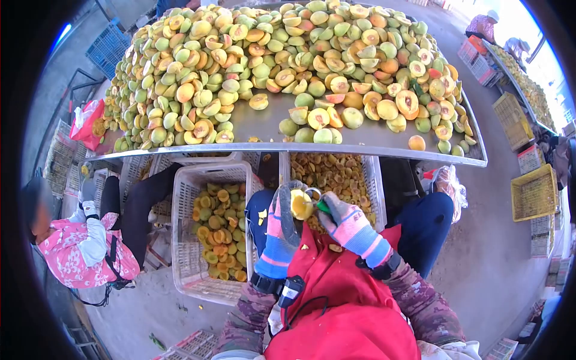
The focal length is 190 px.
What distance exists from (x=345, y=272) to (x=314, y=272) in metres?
0.078

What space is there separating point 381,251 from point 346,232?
0.072 meters

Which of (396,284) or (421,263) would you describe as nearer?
(396,284)

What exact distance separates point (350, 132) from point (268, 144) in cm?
24.1

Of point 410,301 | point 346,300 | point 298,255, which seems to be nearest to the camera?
point 410,301

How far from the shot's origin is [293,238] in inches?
12.29

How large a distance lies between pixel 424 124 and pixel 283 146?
46.1 centimetres

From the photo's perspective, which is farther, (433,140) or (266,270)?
(433,140)

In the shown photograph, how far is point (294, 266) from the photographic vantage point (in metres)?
0.435

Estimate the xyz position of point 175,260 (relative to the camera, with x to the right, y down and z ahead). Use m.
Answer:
(-0.520, 0.319, 0.569)

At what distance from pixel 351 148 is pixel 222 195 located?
62.0 centimetres

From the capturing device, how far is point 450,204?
371 millimetres

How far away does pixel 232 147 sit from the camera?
470 millimetres

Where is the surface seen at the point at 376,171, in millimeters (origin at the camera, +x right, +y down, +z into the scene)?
(263, -38, 617)

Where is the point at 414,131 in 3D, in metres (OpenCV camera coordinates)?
(0.369, -0.168, 0.513)

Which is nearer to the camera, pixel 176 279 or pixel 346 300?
pixel 346 300

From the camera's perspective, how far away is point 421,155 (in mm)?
436

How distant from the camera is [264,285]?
0.934 ft

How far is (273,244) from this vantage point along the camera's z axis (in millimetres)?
296

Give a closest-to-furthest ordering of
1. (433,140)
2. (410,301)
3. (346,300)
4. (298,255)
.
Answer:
(410,301)
(346,300)
(298,255)
(433,140)

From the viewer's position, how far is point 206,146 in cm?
47.8

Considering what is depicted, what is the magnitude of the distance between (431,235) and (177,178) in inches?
35.81

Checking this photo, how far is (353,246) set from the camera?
0.987ft
